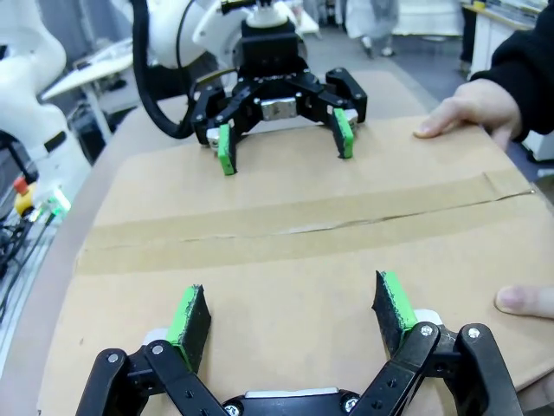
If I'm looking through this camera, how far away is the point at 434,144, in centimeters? 23.2
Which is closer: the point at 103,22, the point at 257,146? point at 257,146
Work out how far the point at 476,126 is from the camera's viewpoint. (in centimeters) 24.7
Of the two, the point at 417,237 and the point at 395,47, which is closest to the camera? point at 417,237
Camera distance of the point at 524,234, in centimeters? 15.6
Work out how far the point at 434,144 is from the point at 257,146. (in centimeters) 14.7
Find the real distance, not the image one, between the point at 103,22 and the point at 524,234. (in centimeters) 535.1
